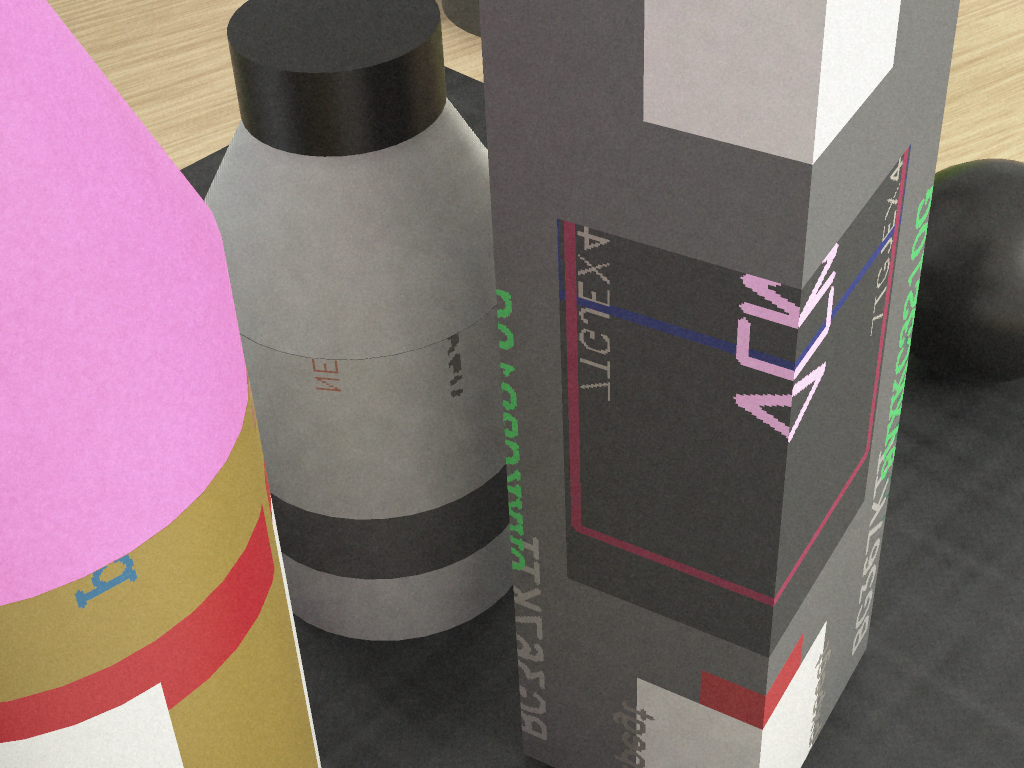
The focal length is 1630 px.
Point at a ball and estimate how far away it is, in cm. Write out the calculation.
Position in the image: (973, 274)
Opposite edges: (966, 162), (966, 380)
Size in the image = 380 - 162 = 218 px
Physical size ≈ 4.1 cm
Depth = focal length · physical size / size in the image = 1630 · 4.1 / 218 = 30.7 cm
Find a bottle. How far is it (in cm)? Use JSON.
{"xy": [367, 314], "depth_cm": 23.2}
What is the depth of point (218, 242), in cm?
15.8
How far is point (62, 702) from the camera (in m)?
0.156
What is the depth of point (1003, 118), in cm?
39.8
